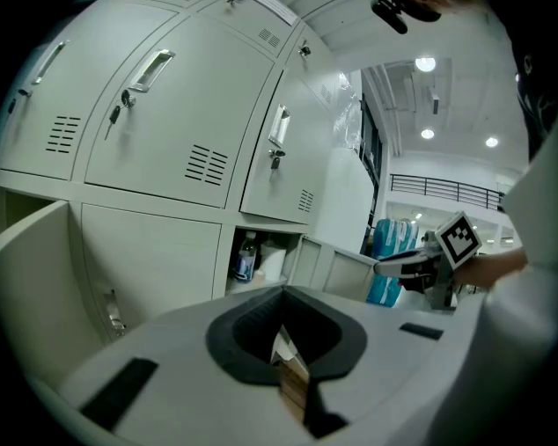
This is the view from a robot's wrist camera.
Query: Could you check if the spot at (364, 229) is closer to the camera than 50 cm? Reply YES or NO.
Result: NO
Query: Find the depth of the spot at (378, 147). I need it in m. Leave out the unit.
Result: 3.819
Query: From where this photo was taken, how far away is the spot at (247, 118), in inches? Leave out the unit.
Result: 9.2
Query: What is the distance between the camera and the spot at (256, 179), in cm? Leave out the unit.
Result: 26.7
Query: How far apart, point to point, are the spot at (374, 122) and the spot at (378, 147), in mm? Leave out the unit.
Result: 950
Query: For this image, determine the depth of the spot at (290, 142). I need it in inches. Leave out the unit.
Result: 12.1
